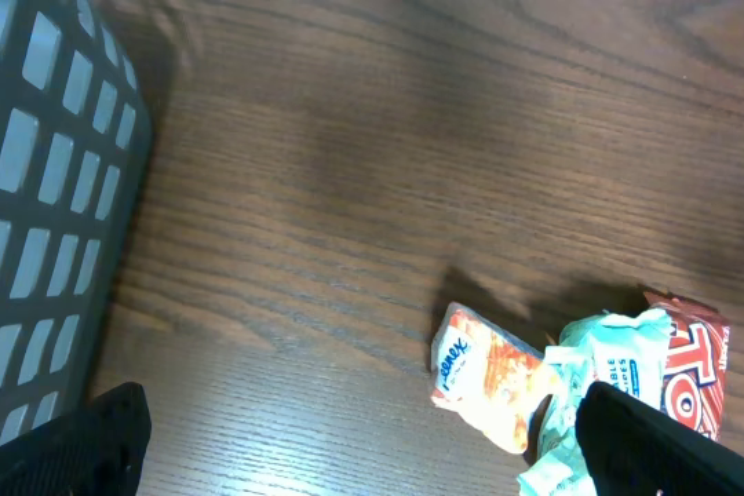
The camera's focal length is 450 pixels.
Q1. Is the red snack packet seen at column 693, row 390 on the left or right of the gripper as seen in the photo?
A1. right

Q2. How far should I advance the hand so its fingertips are level with the red snack packet seen at column 693, row 390?
A2. approx. 11.1 centimetres

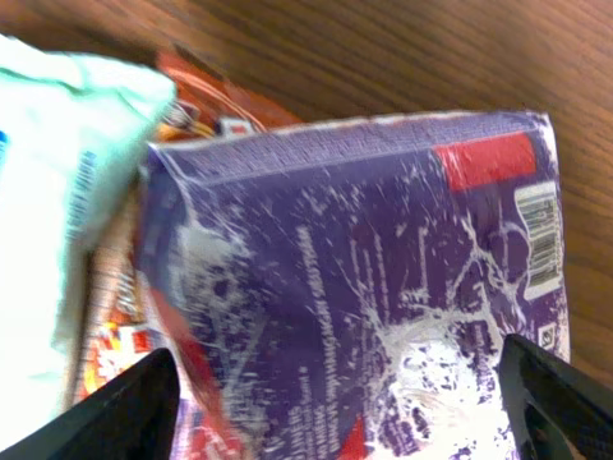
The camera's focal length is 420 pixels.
Q3. Is the snack seen at column 41, row 119 on the left or right of the gripper as seen in the photo?
A3. left

Q4. How far should I advance the hand so its fingertips are level with the snack seen at column 41, row 119?
A4. approx. 2.3 centimetres

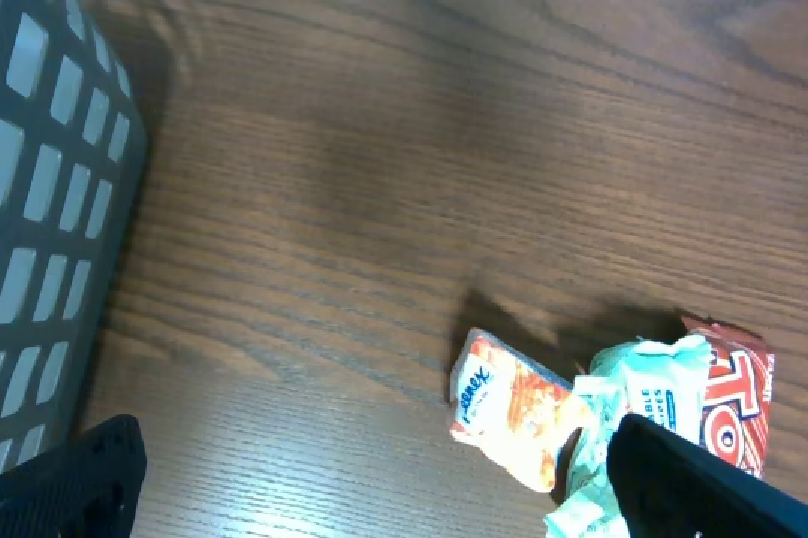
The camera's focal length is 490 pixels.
Q5. Is the red snack packet seen at column 735, row 423 on the left or right of the gripper as seen in the photo?
A5. right

Q6. How far should I advance the hand so its fingertips are level with the red snack packet seen at column 735, row 423?
A6. approx. 11.1 centimetres

